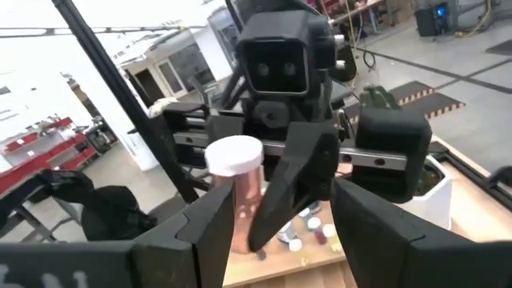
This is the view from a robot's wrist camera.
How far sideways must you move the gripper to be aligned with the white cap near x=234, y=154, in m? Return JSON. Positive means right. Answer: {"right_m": -0.022}
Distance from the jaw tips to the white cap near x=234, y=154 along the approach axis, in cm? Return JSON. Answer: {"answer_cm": 1.4}
